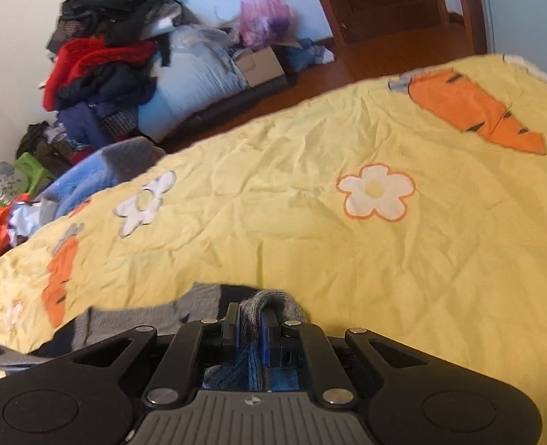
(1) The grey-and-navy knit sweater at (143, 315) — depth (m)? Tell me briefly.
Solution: Measured from the camera, the grey-and-navy knit sweater at (143, 315) is 0.263 m away.
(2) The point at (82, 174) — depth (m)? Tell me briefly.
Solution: Measured from the camera, the point at (82, 174) is 0.610 m away.
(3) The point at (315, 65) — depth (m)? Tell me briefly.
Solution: Measured from the camera, the point at (315, 65) is 1.712 m away.
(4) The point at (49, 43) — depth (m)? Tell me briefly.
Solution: Measured from the camera, the point at (49, 43) is 1.139 m away.
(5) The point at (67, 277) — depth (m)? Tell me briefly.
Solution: Measured from the camera, the point at (67, 277) is 0.356 m away.
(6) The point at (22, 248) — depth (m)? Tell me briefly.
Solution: Measured from the camera, the point at (22, 248) is 0.510 m away.
